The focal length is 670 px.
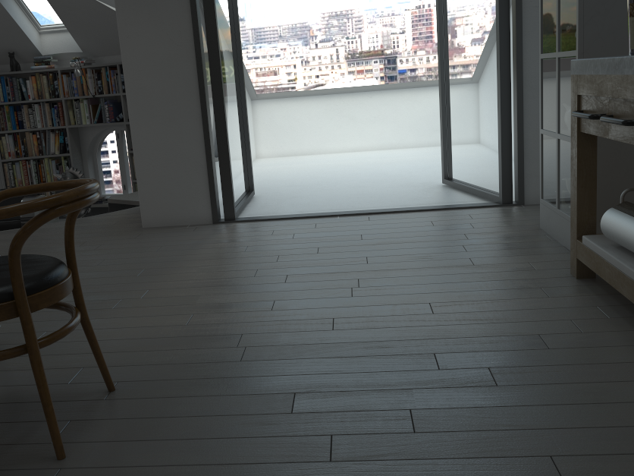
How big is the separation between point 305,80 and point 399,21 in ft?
11.3

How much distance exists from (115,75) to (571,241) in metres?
7.05

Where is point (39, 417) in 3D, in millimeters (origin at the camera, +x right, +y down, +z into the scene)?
(-873, 562, 2104)

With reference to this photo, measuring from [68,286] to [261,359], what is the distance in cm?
76

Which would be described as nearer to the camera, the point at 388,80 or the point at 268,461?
the point at 268,461

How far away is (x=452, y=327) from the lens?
8.55 feet

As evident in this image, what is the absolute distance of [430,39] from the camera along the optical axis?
65.4ft

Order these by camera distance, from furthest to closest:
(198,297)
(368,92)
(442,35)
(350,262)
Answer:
1. (368,92)
2. (442,35)
3. (350,262)
4. (198,297)

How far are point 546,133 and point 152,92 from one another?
261 cm

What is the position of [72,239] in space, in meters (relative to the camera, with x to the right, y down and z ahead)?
(-0.77, 0.00, 2.10)

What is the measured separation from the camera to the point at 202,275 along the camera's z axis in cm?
354

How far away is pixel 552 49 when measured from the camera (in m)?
17.2

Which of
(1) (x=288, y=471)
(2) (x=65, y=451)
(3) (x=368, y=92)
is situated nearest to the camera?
(1) (x=288, y=471)

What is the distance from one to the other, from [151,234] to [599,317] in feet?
9.82

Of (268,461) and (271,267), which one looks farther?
(271,267)

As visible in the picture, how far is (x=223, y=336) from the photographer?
8.75 ft

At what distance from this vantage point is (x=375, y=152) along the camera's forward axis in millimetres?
8301

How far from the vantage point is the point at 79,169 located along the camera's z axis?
30.6 ft

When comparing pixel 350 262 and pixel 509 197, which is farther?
pixel 509 197

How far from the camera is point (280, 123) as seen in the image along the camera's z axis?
8527 mm

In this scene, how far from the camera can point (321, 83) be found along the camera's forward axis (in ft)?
69.7

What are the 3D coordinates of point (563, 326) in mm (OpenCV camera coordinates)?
(916, 325, 2550)

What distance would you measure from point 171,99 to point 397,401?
320 cm
